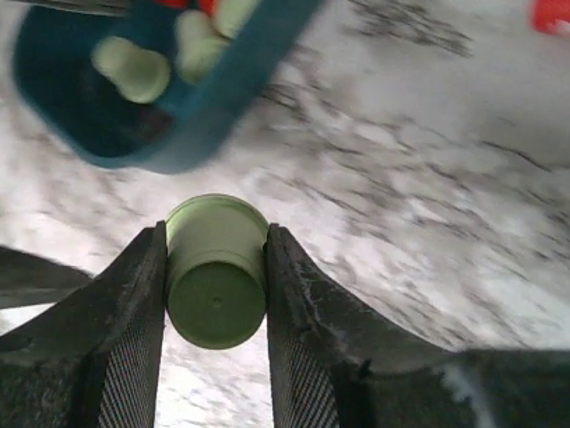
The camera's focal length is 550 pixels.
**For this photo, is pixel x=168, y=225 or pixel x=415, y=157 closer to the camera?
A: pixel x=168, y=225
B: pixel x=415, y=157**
A

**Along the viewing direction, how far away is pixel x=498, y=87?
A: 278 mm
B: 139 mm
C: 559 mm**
A

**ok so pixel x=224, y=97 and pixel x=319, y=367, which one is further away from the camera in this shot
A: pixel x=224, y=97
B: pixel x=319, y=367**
A

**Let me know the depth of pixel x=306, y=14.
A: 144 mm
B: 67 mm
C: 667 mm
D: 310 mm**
D

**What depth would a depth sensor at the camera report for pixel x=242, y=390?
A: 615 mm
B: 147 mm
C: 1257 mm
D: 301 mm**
D

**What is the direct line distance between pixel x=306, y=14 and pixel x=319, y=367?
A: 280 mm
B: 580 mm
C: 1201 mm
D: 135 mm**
A

